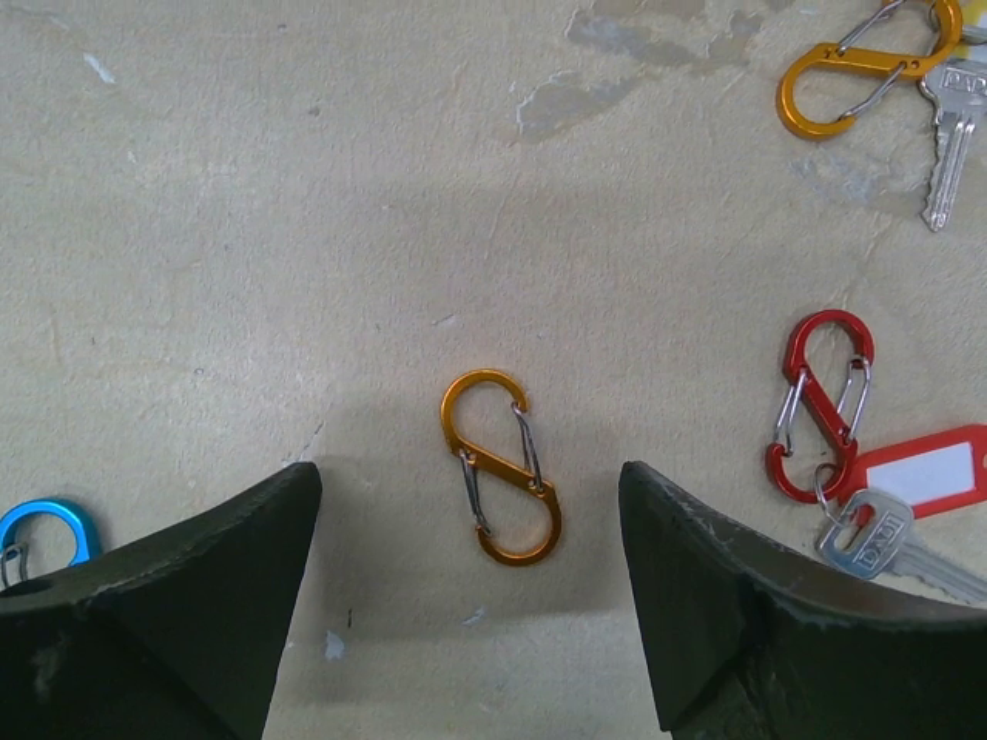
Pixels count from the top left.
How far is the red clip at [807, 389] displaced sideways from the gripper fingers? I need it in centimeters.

Right by 8.8 cm.

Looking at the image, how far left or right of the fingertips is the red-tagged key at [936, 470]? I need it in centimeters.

Right by 12.6 cm.

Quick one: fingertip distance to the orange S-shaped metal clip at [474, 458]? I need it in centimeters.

0.5 cm.

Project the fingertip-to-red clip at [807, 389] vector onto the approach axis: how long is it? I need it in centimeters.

2.0 cm.

